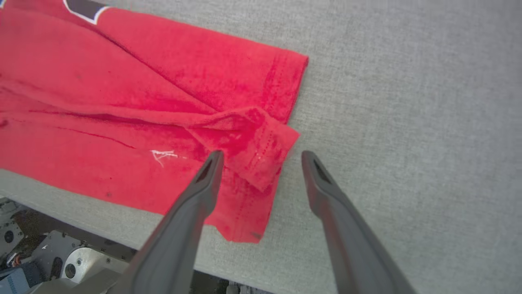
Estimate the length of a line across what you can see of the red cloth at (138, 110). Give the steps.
True span ~ 13.5 cm
Edge pixels: (115, 203), (162, 19)
Span in pixels = sqrt((162 - 115)**2 + (203 - 19)**2) = 190 px
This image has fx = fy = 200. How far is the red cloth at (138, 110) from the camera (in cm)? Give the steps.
Depth = focal length * true span / span in pixels = 200 * 13.5 / 190 = 14.2 cm
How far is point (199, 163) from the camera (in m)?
0.13
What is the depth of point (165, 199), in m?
0.14
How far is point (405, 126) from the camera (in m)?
0.13
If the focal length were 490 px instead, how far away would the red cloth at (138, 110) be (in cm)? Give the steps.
Depth = focal length * true span / span in pixels = 490 * 13.5 / 190 = 34.8 cm
